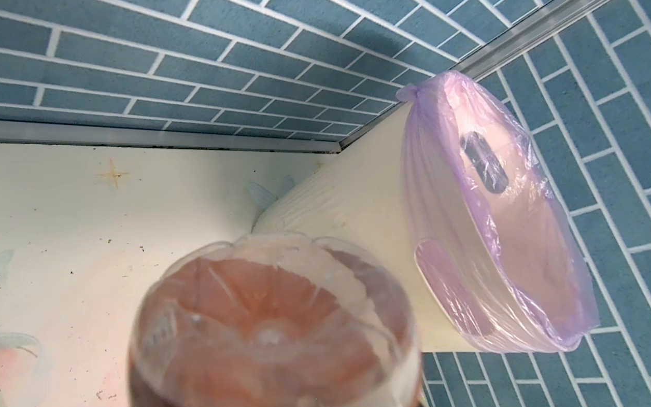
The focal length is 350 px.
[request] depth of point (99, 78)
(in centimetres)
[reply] ~32.4cm
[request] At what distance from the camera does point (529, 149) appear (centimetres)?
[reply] ~46.0cm
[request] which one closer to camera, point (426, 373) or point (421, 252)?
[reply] Point (421, 252)
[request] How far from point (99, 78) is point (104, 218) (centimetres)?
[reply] ~14.0cm
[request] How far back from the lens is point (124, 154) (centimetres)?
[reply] ~39.2cm
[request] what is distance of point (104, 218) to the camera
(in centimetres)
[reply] ~35.6cm
